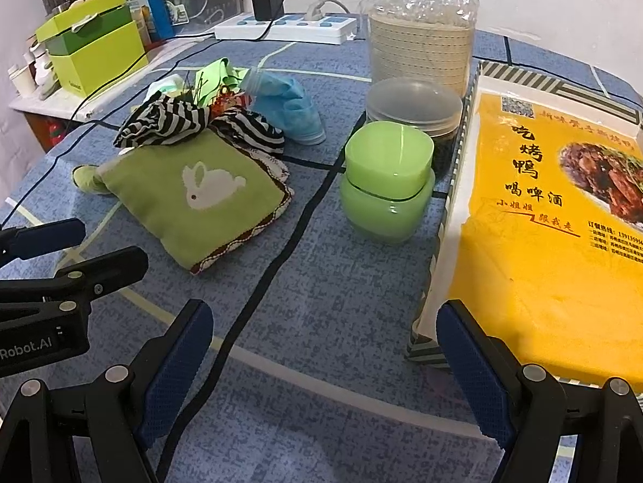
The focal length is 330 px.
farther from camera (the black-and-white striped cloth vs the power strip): The power strip
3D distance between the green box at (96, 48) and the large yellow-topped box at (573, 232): 69.7 centimeters
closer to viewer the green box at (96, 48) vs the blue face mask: The blue face mask
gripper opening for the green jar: 5.3 centimeters
